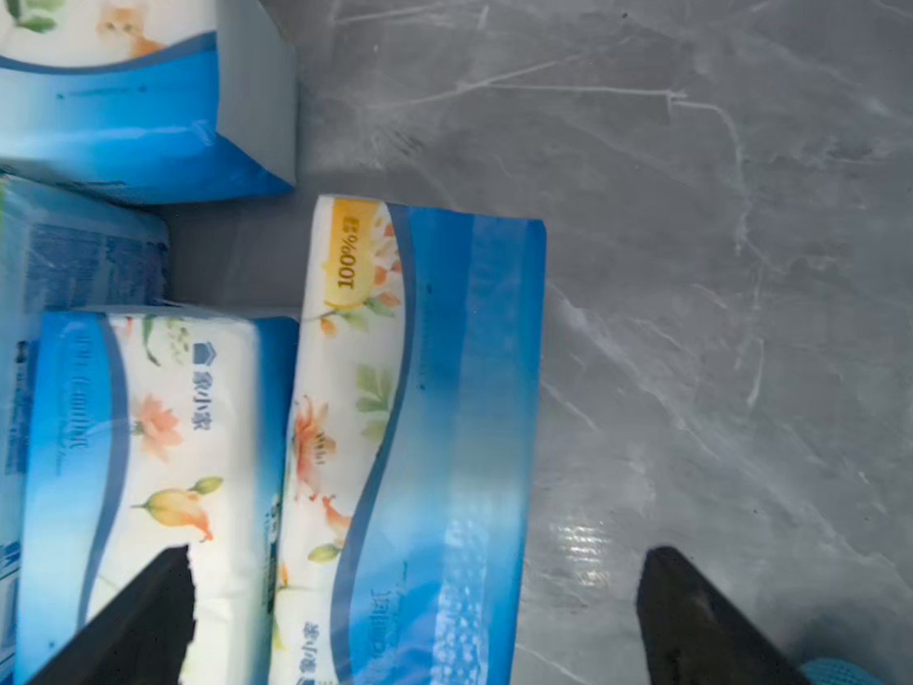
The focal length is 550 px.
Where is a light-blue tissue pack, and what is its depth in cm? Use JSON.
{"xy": [420, 329], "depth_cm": 14.8}
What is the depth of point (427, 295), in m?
0.148
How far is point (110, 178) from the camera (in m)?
0.171
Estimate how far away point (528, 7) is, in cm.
24.3
